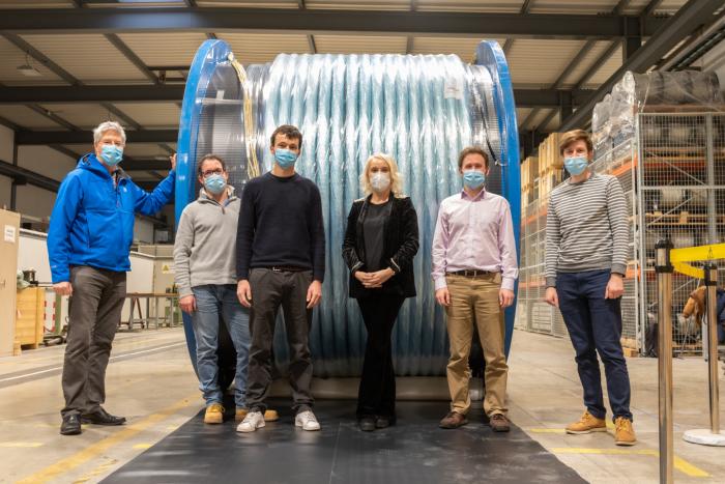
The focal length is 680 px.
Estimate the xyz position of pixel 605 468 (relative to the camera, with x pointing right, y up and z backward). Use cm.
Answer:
(118, -110, -332)

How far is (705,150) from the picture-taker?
30.2ft

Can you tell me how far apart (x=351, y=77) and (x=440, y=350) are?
2.14 meters

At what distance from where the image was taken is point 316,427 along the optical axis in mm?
4055

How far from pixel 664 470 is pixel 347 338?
97.2 inches

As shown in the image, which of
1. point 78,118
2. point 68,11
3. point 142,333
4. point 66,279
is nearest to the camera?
point 66,279

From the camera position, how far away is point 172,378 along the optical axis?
6.82m

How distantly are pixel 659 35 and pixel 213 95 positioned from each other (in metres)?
7.69

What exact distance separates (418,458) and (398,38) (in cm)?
1122

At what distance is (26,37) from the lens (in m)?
13.3

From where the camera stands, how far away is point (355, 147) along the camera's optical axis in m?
4.82

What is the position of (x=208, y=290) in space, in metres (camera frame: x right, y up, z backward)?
(-0.97, -0.31, -4.32)

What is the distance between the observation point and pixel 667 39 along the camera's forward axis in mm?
9961

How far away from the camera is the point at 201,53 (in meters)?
5.27

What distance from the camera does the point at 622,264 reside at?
3842 mm

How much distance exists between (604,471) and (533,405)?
6.07 ft

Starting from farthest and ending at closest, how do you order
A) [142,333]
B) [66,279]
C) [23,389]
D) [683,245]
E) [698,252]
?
1. [142,333]
2. [683,245]
3. [23,389]
4. [66,279]
5. [698,252]

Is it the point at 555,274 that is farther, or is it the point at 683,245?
the point at 683,245

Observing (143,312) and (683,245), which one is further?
(143,312)

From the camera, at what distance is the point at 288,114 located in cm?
498

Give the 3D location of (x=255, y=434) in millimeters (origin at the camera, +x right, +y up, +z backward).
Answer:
(-621, -1116, -3959)

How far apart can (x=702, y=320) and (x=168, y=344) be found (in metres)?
8.08

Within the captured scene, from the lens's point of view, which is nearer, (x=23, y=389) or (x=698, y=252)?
(x=698, y=252)
